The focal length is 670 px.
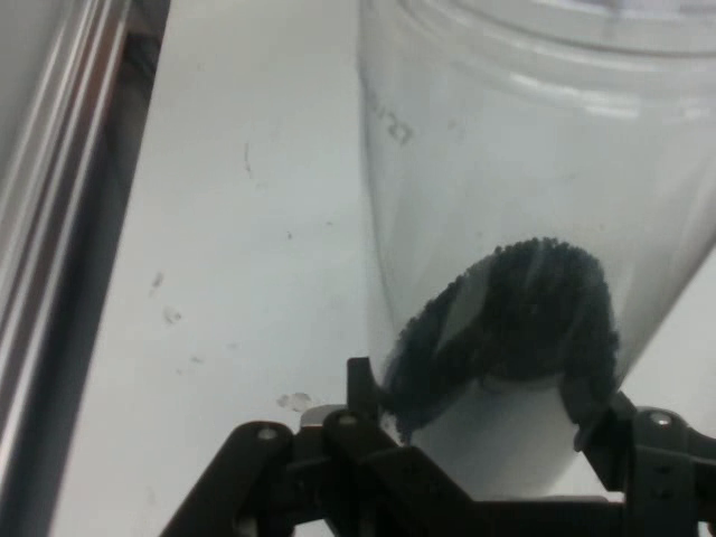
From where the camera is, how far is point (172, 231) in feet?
1.700

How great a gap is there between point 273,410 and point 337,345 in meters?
0.054

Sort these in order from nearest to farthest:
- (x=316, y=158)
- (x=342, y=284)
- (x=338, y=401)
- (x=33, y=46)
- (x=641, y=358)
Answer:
(x=641, y=358) → (x=338, y=401) → (x=342, y=284) → (x=316, y=158) → (x=33, y=46)

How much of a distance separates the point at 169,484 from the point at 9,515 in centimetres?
21.2

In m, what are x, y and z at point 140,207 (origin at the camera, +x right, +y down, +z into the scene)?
(-0.174, -0.048, 0.544)

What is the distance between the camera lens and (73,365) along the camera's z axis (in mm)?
644

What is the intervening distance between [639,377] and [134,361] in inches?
12.43

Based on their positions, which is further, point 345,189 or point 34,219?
point 34,219

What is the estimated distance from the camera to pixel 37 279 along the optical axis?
0.619 meters

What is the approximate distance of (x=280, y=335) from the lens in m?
0.435

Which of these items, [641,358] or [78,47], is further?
[78,47]

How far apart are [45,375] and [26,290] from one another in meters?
0.077

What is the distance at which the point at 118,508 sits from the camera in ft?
1.326

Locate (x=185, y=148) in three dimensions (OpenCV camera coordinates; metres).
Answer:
(-0.144, -0.100, 0.566)

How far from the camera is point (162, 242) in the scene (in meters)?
0.514

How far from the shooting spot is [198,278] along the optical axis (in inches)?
19.04

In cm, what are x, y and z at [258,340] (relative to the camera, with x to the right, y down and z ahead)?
(-6.4, 4.7, 43.8)

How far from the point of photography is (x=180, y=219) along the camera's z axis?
521 mm

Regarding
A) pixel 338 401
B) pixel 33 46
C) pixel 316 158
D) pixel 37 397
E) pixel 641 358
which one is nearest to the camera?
pixel 641 358

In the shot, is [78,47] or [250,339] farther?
[78,47]

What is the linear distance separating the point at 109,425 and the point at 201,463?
7.8 cm

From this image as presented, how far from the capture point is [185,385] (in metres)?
0.437

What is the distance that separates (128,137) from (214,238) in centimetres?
40.2
